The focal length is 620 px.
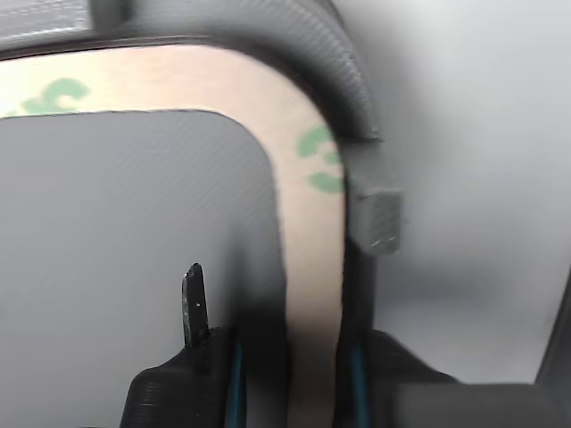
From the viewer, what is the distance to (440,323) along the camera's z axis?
199mm

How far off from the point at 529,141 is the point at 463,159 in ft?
0.070

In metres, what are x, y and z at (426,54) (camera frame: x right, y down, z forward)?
(0.034, -0.045, 0.152)

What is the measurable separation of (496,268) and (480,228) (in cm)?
1.7

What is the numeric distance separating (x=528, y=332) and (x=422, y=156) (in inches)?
3.26

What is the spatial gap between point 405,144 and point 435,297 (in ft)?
0.180

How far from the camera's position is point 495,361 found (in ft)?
0.688

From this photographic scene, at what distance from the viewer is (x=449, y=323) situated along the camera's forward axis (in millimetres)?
199

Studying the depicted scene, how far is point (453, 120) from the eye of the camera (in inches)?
6.37

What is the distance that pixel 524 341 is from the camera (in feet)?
0.673

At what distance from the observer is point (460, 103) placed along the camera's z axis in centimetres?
15.9

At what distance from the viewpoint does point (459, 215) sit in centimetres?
17.7

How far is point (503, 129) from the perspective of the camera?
6.43 inches

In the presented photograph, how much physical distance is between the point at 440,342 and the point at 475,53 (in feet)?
0.329

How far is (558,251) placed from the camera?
18.5cm

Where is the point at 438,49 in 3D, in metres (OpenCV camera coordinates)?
(0.037, -0.047, 0.151)

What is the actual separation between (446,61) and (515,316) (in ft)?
0.310

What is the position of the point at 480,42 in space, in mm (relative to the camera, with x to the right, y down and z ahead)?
(49, -50, 150)
